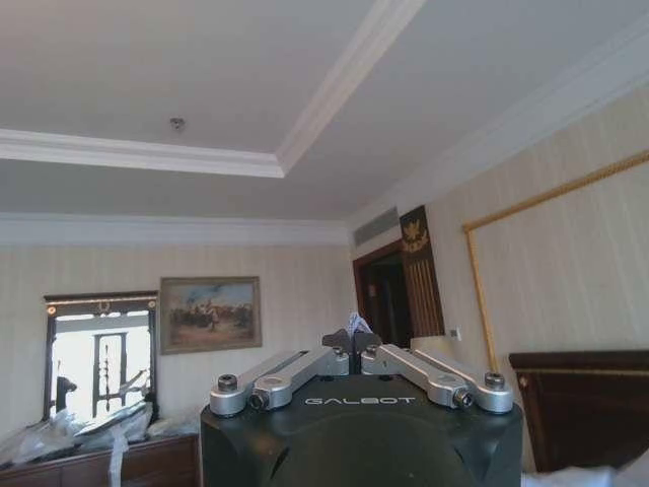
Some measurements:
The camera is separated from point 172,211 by 325 cm.
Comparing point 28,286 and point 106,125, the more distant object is point 28,286.
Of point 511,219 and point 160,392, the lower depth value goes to point 511,219.
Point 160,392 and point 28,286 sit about 122 cm from each other.
